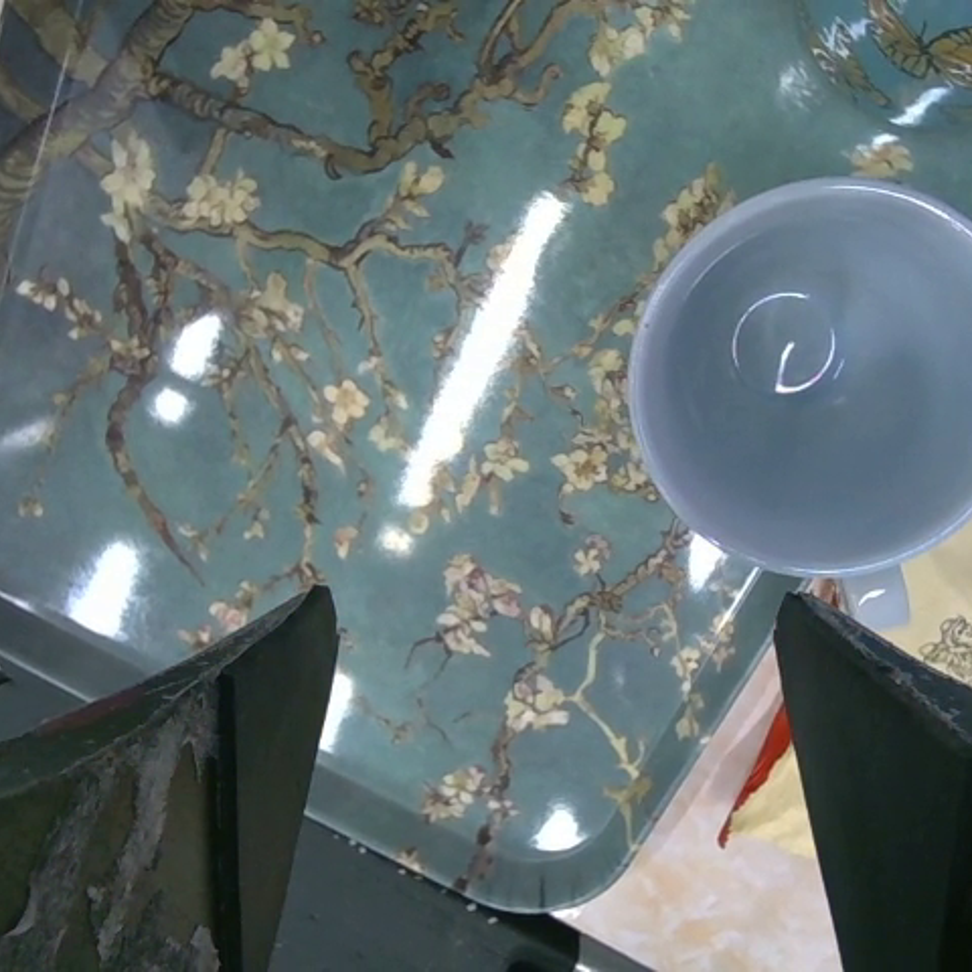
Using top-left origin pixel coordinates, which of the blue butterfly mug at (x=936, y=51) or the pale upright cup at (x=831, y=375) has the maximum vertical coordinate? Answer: The pale upright cup.
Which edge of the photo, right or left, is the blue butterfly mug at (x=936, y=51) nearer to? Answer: Right.
